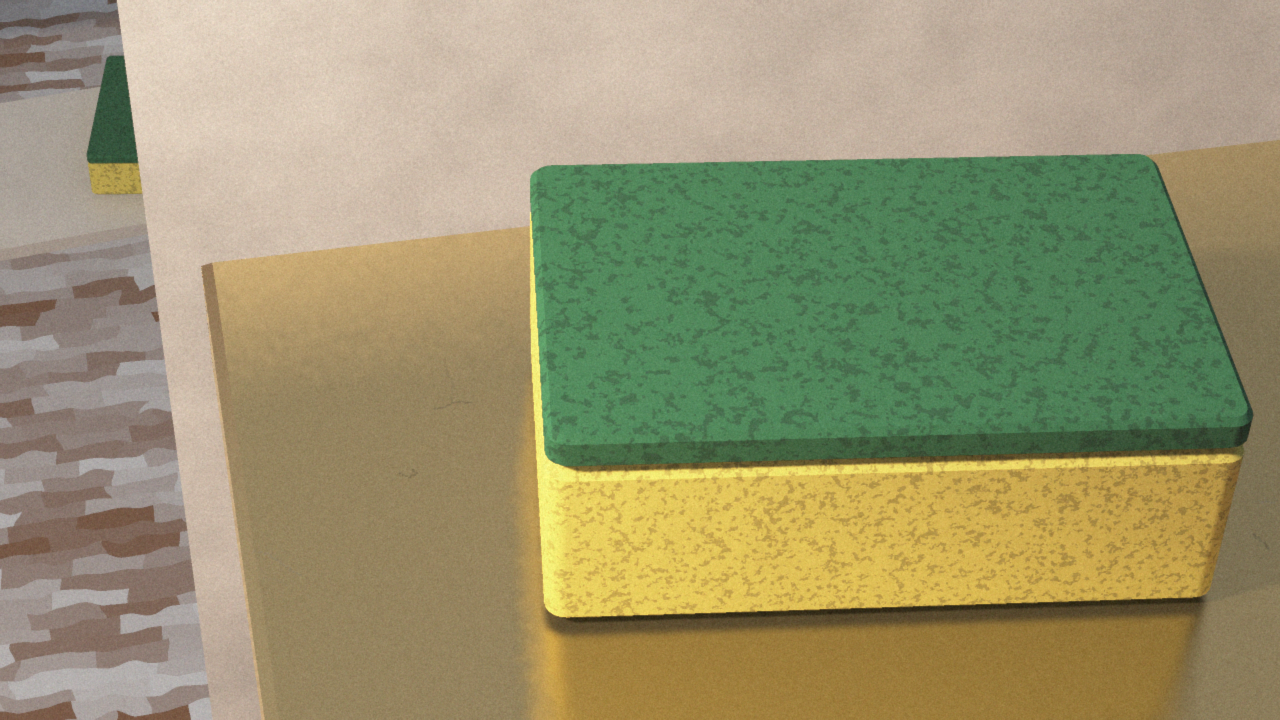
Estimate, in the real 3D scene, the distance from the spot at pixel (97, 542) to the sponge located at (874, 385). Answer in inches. 38.2
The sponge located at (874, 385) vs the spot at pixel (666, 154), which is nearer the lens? sponge located at (874, 385)
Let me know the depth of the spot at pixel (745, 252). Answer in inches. 14.7
